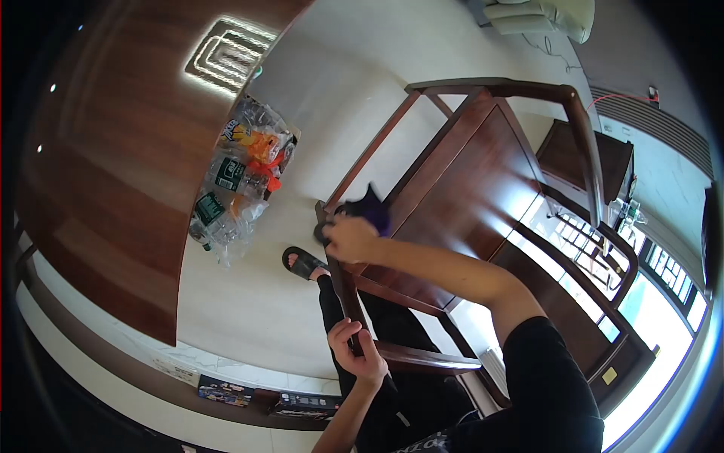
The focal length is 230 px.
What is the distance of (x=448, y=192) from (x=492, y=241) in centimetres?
29.2

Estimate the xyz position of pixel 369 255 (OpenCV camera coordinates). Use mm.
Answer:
(4, 29, 437)

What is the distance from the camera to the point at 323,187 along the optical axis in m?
0.877

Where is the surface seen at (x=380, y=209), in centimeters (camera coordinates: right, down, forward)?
(2.7, -6.6, 49.1)

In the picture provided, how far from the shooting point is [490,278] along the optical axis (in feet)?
1.037

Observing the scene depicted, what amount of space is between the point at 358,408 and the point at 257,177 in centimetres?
50.6

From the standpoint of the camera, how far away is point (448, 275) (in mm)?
338

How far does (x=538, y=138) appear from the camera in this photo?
1027 millimetres

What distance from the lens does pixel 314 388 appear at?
1502 mm

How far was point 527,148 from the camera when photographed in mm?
526

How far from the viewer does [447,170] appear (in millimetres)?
499

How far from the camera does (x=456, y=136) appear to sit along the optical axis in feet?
1.490

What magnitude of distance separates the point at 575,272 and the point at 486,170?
0.407 metres

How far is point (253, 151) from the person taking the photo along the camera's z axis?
1.353 feet

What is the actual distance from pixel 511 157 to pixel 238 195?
0.716 metres

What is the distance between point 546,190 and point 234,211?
0.947m

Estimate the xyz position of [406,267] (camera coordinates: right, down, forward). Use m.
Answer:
(0.066, 0.045, 0.384)
